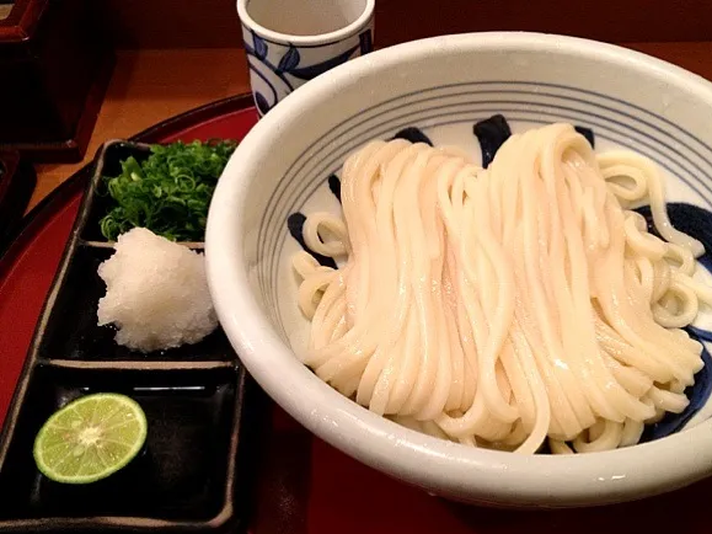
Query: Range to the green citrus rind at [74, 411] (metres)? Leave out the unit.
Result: 0.376
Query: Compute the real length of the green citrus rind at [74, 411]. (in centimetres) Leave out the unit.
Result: 4.0
